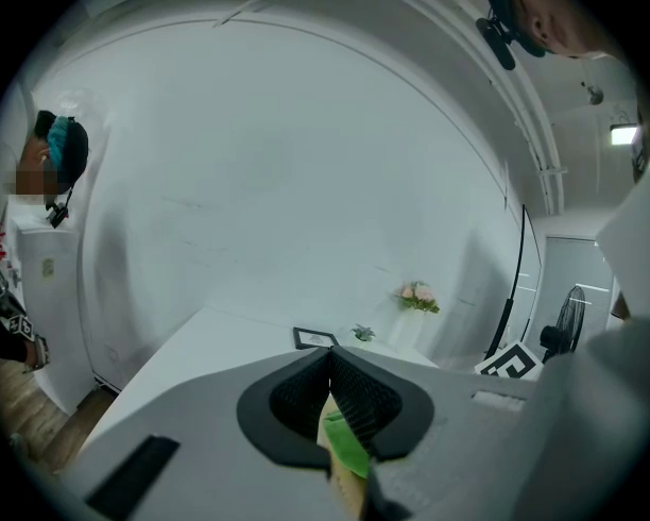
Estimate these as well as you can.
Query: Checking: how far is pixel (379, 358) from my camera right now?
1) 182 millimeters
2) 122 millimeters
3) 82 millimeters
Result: 3)
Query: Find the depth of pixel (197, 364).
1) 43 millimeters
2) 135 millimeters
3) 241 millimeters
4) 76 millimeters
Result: 3)
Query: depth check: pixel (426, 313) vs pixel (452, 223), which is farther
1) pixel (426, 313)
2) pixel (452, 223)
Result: 2)
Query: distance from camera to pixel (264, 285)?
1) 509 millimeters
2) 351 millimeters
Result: 1)
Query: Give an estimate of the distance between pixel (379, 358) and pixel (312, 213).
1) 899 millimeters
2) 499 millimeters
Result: 2)
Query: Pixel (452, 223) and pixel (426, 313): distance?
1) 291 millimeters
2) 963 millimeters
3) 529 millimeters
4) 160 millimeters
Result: 3)
